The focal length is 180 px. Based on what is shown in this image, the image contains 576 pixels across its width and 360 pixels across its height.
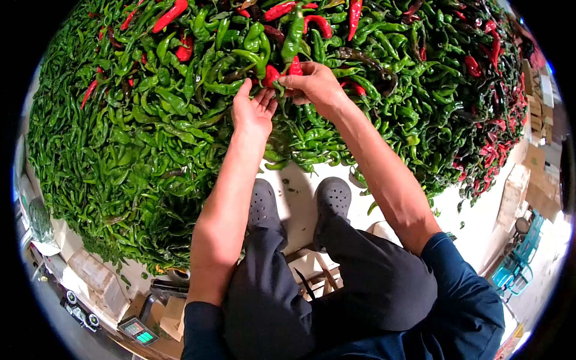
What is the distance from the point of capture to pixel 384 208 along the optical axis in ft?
0.996

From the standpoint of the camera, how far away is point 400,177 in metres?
0.263

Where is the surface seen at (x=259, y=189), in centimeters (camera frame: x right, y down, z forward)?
(-9.6, 2.2, 52.2)

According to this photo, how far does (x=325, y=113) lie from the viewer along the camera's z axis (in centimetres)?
30.5

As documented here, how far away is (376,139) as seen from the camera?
27.3cm

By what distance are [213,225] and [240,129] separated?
163mm

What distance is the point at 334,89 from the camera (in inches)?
10.46

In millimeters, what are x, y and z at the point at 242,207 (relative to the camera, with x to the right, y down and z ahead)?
(-83, 41, 291)

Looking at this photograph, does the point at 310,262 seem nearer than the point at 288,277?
No

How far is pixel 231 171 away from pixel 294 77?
7.51 inches

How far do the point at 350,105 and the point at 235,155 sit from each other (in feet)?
0.667

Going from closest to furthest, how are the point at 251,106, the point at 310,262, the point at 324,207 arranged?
the point at 251,106 < the point at 324,207 < the point at 310,262

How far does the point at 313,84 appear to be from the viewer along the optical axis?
26.8 centimetres

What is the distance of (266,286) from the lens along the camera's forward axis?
0.703 ft

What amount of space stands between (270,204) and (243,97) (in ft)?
1.064

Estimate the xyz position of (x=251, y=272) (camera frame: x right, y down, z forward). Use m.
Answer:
(-0.062, 0.134, 0.244)

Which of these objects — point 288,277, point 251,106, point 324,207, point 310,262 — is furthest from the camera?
point 310,262

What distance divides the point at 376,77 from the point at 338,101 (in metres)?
0.204

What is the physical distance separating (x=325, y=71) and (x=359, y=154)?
15.8 cm

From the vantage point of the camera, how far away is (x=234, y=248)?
278 mm

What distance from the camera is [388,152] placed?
0.894ft

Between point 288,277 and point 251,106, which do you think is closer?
point 288,277

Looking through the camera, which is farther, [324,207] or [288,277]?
[324,207]
